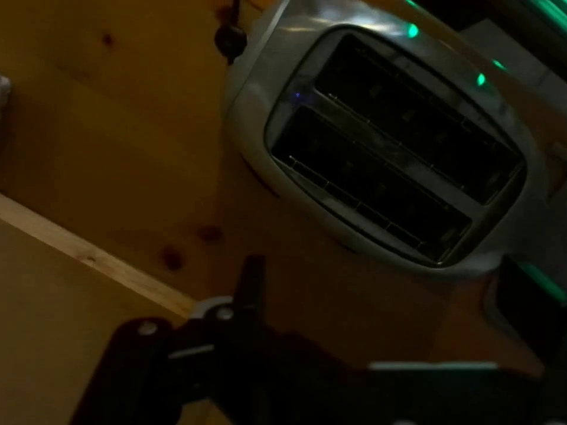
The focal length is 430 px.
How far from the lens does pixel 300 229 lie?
1.560 feet

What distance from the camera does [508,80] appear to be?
424mm

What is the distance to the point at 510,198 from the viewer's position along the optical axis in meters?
0.280

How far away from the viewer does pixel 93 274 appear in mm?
447

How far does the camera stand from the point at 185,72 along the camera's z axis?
44.2 centimetres

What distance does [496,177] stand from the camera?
0.918 feet

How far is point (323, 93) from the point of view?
10.70 inches

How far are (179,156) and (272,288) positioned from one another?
17.8 cm

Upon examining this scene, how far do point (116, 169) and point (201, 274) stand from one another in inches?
5.73

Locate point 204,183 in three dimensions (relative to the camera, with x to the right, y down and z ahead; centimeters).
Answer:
(-8.4, -3.1, 46.9)

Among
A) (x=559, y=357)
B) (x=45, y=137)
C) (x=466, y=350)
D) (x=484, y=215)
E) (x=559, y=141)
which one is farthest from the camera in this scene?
(x=466, y=350)

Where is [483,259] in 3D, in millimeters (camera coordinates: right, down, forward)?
(140, 33, 297)

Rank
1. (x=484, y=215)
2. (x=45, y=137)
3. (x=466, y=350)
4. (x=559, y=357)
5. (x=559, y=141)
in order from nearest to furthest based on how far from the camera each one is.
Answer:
1. (x=559, y=357)
2. (x=484, y=215)
3. (x=559, y=141)
4. (x=45, y=137)
5. (x=466, y=350)

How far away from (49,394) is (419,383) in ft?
1.074

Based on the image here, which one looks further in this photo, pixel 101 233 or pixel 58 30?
pixel 101 233

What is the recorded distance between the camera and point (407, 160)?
282mm

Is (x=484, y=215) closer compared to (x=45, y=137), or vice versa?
(x=484, y=215)

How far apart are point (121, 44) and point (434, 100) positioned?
322mm

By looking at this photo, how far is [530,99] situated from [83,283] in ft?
1.570

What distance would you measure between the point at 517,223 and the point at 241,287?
232 millimetres

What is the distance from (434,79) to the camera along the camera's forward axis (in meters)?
0.263

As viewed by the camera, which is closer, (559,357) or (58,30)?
(559,357)

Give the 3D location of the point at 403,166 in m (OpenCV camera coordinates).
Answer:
(0.079, -0.031, 0.283)
